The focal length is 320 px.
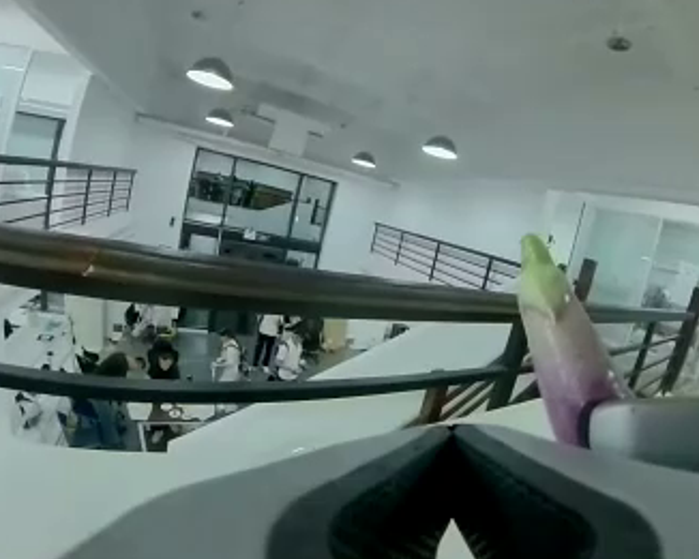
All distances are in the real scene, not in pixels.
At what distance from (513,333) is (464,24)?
3922 millimetres

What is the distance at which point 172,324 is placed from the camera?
7799mm

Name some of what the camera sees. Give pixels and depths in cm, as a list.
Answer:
- eggplant (558, 343): 11.5 cm

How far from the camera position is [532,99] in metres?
3.95

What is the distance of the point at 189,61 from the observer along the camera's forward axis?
5.14 meters

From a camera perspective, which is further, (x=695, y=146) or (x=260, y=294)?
(x=695, y=146)

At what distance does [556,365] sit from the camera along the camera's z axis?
113 millimetres

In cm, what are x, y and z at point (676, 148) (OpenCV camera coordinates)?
(390.7, -169.7, 248.9)

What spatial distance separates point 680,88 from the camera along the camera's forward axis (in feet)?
7.00

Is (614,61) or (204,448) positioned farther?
(614,61)

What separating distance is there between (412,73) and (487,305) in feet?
16.30

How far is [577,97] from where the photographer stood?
3.40 metres

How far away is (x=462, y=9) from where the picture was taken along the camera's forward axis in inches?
110.23

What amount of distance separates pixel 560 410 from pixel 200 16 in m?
5.64

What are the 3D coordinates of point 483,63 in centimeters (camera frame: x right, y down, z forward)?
(163.2, -297.4, 360.8)

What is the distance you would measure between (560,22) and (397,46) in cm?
223.2

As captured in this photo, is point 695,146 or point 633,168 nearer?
point 695,146

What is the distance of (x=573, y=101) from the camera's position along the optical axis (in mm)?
3505
